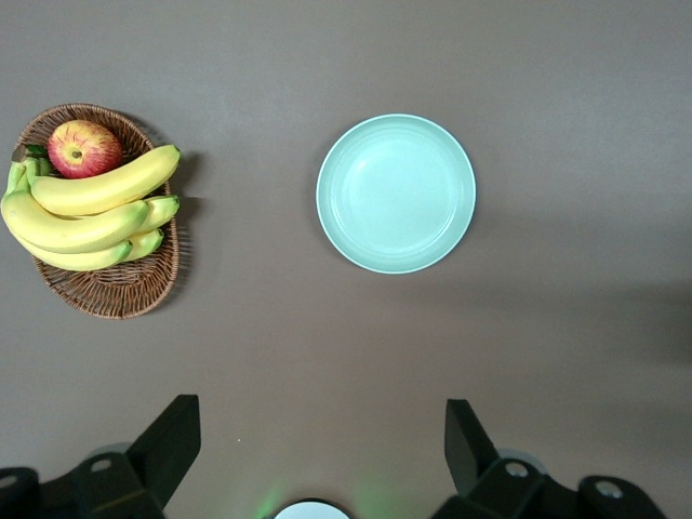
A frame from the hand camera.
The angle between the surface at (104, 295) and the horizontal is 33°.
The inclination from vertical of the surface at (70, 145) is 80°.
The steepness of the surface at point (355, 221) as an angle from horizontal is 8°.
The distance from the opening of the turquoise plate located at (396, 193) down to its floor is 1.6 centimetres.
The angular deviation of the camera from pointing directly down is 14°.
